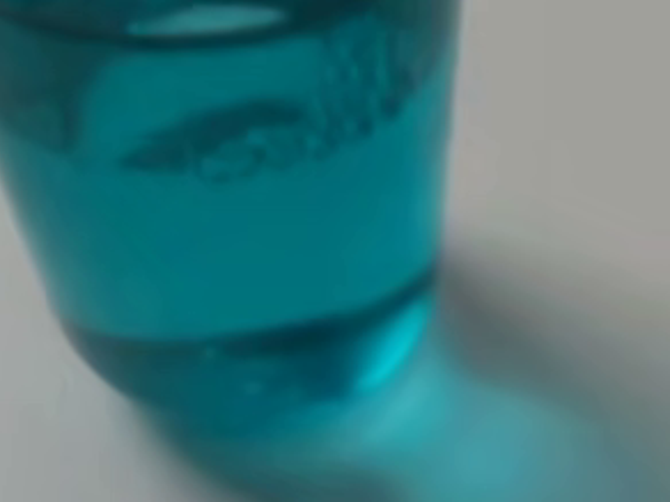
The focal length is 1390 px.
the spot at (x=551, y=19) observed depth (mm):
290
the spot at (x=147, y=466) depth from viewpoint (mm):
229
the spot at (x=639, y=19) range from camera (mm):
289
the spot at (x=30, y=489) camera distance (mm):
227
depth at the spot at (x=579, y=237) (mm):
257
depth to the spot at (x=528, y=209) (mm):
261
